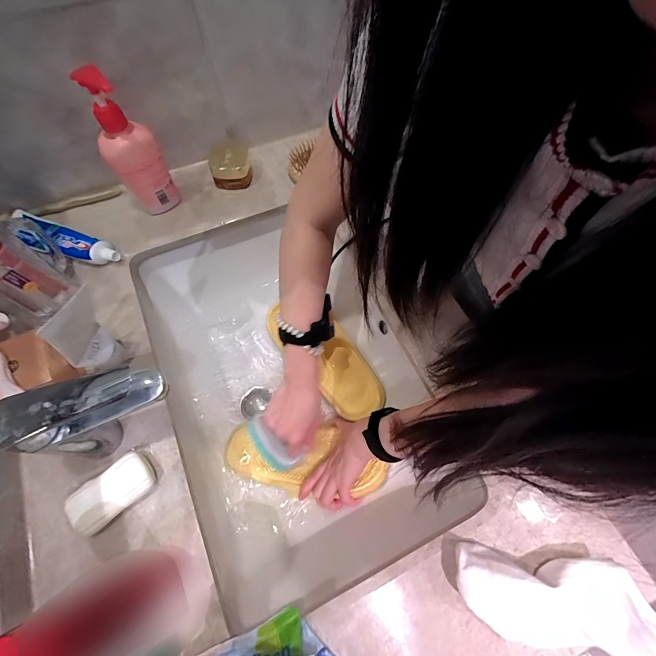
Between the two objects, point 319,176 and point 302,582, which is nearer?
point 319,176

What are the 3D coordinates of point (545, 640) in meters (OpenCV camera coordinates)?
(0.209, 0.300, 0.309)

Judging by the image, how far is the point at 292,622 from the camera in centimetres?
29.2

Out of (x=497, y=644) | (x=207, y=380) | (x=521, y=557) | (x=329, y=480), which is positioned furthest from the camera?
(x=207, y=380)

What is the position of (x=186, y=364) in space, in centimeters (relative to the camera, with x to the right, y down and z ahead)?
(-25.3, 6.6, 57.3)

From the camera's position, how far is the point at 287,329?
1.335ft

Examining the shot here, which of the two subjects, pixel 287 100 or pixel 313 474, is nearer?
pixel 313 474

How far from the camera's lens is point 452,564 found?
1.089 ft

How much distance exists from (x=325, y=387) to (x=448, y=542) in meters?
0.27

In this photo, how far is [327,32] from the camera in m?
0.48

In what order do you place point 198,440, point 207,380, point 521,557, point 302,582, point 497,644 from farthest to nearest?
point 207,380 > point 198,440 > point 302,582 > point 521,557 > point 497,644

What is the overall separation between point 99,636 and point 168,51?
65.0 cm

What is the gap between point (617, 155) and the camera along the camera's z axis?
0.444ft

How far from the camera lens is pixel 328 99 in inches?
21.97

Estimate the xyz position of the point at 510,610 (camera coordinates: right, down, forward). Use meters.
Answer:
(0.171, 0.265, 0.301)

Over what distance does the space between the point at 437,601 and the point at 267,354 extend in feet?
1.36

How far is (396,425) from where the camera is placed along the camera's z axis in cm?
34.6

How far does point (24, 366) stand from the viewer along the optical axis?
349mm

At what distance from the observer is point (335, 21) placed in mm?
471

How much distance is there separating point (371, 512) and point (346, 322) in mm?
293

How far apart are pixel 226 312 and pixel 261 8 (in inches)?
17.59

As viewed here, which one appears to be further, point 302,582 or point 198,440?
point 198,440

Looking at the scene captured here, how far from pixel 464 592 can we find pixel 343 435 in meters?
0.23
